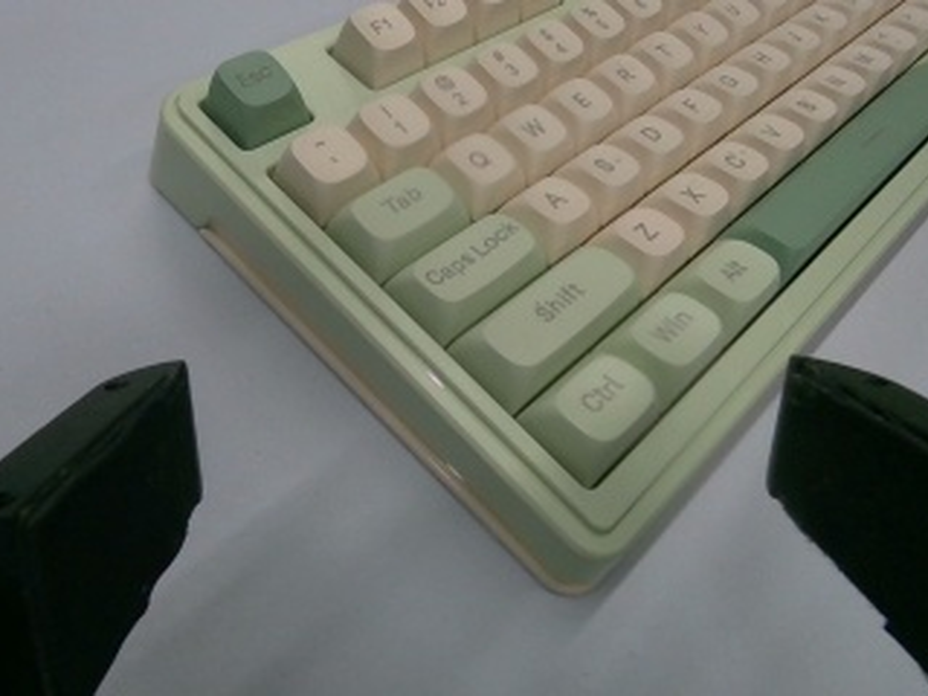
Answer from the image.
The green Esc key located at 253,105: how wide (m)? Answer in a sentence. The true width of the green Esc key located at 253,105 is 0.020 m.
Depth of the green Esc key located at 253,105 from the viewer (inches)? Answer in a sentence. The green Esc key located at 253,105 is at a depth of 5.4 in.
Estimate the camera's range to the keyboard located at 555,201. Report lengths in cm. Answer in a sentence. The keyboard located at 555,201 has a depth from the camera of 13.9 cm.
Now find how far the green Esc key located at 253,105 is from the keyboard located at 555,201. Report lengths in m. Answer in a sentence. In the real scene, the keyboard located at 555,201 and the green Esc key located at 253,105 are separated by 0.069 m, point to point.
